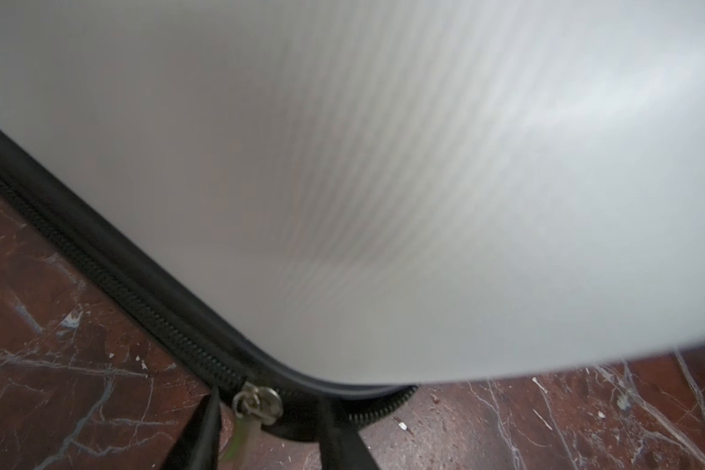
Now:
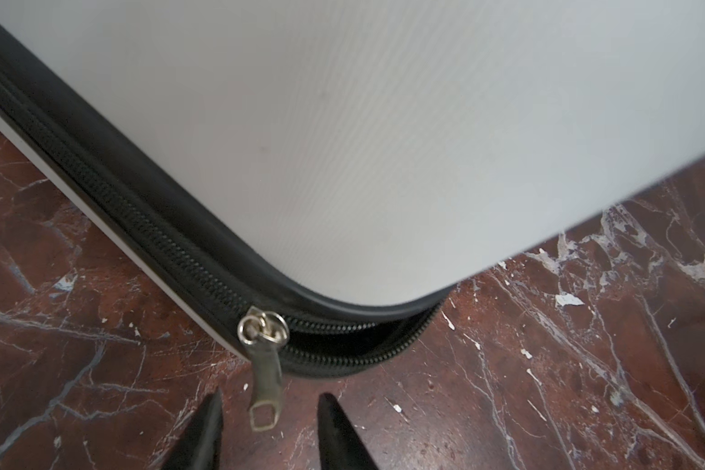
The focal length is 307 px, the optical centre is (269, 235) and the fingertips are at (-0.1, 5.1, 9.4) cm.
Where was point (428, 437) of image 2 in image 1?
[434, 453]
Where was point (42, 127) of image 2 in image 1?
[32, 211]
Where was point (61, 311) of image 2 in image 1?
[69, 348]
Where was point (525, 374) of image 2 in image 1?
[531, 383]
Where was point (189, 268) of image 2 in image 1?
[183, 346]
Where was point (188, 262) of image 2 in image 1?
[181, 341]
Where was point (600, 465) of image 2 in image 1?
out of view
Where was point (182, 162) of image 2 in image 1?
[171, 248]
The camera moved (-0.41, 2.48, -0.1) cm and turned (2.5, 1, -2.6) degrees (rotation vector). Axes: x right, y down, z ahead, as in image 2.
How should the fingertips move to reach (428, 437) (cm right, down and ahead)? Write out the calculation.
In image 1: (434, 453)
Lens distortion: small
Without the rotation = (434, 453) rotated by (-2.5, -1, 2.6) degrees = (422, 479)
Disparity in y = 479 − 437 = 42 px
Pixels from centre = 479 − 235 = 244 px
Depth = (focal length × move down − pixels from centre × move ahead) ÷ disparity = (307 × 2.48 − 244 × (-0.1)) ÷ 42 = (761.36 − (-24.4)) ÷ 42 = 785.76 ÷ 42 = 18.7 cm
Right of the camera ≈ 9.7 cm
Down from the camera ≈ 11.5 cm
Offset = (right, down, depth) − fingertips = (9.7, 11.5, 18.7) − (-0.1, 5.1, 9.4) = (9.8, 6.4, 9.3) cm
Between the fingers? no
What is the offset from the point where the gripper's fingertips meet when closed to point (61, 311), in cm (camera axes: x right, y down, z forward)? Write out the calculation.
In image 1: (69, 348)
Lens distortion: small
Without the rotation = (69, 348) rotated by (-2.5, -1, 2.6) degrees = (52, 355)
Disparity in y = 355 − 311 = 44 px
Pixels from centre = 355 − 235 = 120 px
Depth = (focal length × move down − pixels from centre × move ahead) ÷ disparity = (307 × 2.48 − 120 × (-0.1)) ÷ 44 = (761.36 − (-12)) ÷ 44 = 773.36 ÷ 44 = 17.6 cm
Right of the camera ≈ -12.0 cm
Down from the camera ≈ 4.0 cm
Offset = (right, down, depth) − fingertips = (-12.0, 4.0, 17.6) − (-0.1, 5.1, 9.4) = (-11.9, -1.1, 8.2) cm
Between the fingers? no
